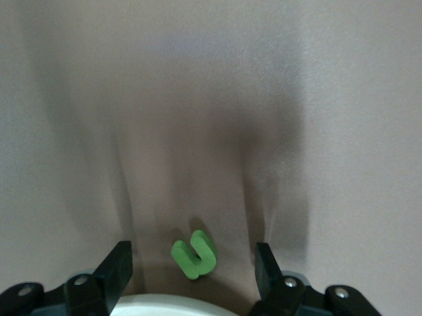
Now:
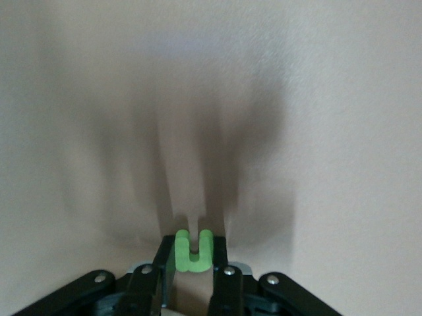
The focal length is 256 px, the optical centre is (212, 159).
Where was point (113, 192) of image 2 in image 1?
[138, 184]
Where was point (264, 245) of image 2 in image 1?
[295, 230]
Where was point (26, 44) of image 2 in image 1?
[48, 44]
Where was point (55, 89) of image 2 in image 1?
[77, 85]
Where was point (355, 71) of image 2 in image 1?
[381, 37]
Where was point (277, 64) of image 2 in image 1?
[296, 39]
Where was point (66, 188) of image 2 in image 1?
[93, 183]
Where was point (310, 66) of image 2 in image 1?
[331, 37]
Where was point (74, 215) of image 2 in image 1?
[102, 209]
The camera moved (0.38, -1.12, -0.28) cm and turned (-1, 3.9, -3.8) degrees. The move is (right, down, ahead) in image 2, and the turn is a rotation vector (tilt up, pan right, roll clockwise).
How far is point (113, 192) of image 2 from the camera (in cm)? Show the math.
Match in image 1: (138, 184)
Lens distortion: small
Without the rotation = (138, 184) rotated by (1, -3.9, 3.8) degrees = (117, 174)
Shift in y = 174 − 192 = -18 px
Pixels from centre = 174 − 159 = 15 px
Depth = (focal length × move down − pixels from centre × move ahead) / shift = (256 × (-1.12) − 15 × (-0.28)) / (-18) = (-286.72 − (-4.2)) / (-18) = -282.52 / (-18) = 15.7 cm
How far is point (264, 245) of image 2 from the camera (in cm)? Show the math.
Match in image 1: (295, 230)
Lens distortion: small
Without the rotation = (295, 230) rotated by (1, -3.9, 3.8) degrees = (271, 229)
Shift in y = 229 − 245 = -16 px
Pixels from centre = 229 − 159 = 70 px
Depth = (focal length × move down − pixels from centre × move ahead) / shift = (256 × (-1.12) − 70 × (-0.28)) / (-16) = (-286.72 − (-19.6)) / (-16) = -267.12 / (-16) = 16.7 cm
